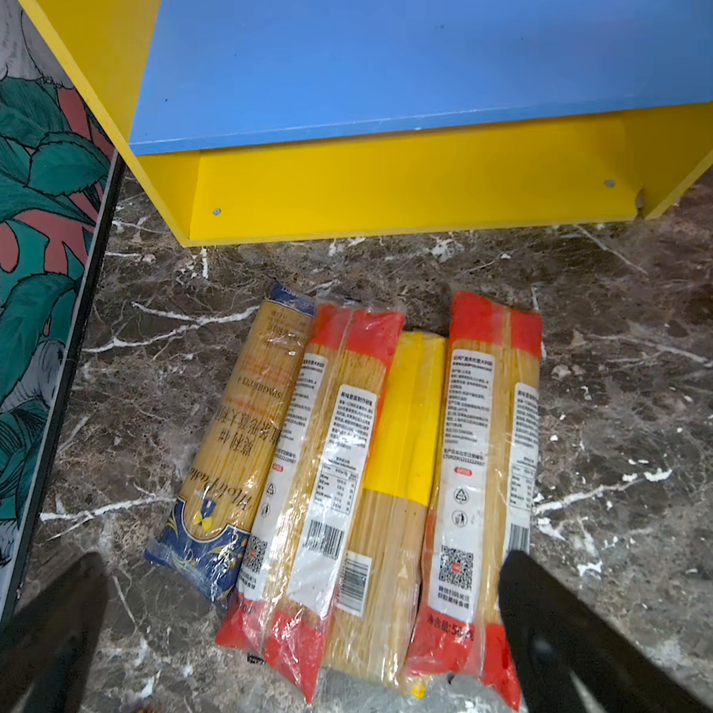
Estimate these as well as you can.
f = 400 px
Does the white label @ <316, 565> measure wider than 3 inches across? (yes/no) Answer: No
